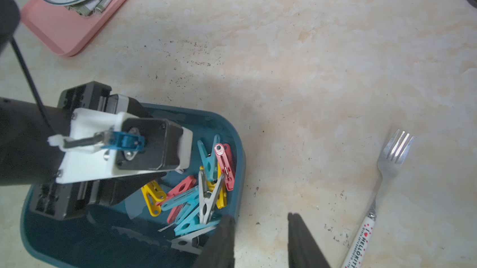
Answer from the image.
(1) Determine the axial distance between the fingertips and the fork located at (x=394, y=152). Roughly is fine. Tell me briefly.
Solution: About 112 mm along the axis.
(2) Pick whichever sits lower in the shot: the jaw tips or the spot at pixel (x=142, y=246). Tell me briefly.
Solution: In the shot, the spot at pixel (x=142, y=246) appears lower than the jaw tips.
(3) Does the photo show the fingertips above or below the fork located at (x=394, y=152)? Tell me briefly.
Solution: The fingertips appear below the fork located at (x=394, y=152) in the photo.
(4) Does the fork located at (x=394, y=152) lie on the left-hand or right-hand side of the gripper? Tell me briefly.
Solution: Right for the fork located at (x=394, y=152).
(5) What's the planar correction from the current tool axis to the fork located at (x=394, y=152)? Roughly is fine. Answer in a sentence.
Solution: Move the gripper 151 mm to the right and 53 mm down.
